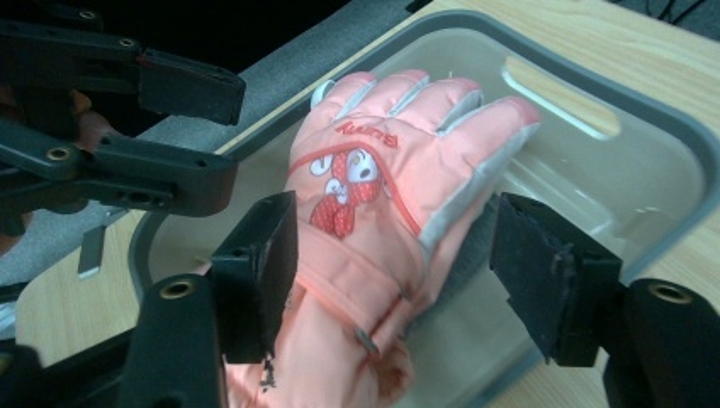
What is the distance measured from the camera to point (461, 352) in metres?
0.220

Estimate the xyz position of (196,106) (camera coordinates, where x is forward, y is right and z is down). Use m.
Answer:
(0.159, -0.070, -0.042)

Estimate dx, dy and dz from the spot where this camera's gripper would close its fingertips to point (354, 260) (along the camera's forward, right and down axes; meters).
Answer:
(0.025, -0.011, 0.015)

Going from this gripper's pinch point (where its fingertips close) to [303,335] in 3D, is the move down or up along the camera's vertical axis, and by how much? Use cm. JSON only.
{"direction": "down", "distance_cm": 3.8}

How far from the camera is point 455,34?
0.831ft

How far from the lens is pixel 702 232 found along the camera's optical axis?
22.4cm

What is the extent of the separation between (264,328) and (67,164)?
0.073 m

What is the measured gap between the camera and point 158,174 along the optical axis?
11.0cm

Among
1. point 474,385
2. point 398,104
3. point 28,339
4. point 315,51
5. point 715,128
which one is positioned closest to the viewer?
point 398,104

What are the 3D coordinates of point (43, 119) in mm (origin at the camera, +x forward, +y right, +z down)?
(145, -125, -33)

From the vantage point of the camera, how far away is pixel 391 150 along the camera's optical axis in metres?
0.162

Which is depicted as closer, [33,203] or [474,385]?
[33,203]

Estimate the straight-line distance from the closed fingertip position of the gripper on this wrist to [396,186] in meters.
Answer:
0.048

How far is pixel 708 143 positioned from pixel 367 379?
0.176 m

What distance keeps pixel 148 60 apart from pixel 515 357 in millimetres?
234

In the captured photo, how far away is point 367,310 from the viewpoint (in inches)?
5.02

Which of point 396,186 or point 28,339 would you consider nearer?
point 396,186

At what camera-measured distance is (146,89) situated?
0.149 m

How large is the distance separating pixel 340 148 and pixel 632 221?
18.5 cm

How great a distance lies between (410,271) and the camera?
0.146 m

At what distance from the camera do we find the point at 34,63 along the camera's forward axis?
0.425ft

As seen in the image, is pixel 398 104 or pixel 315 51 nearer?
pixel 398 104

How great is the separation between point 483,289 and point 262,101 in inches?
44.18

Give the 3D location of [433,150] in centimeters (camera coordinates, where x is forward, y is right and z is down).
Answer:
(16.3, 3.3, -2.3)

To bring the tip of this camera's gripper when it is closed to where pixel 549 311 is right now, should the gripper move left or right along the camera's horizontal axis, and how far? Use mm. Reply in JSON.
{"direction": "right", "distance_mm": 29}

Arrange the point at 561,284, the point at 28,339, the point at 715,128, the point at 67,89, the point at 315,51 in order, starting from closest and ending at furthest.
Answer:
the point at 561,284 < the point at 67,89 < the point at 715,128 < the point at 28,339 < the point at 315,51

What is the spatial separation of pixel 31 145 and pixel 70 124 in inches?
2.50
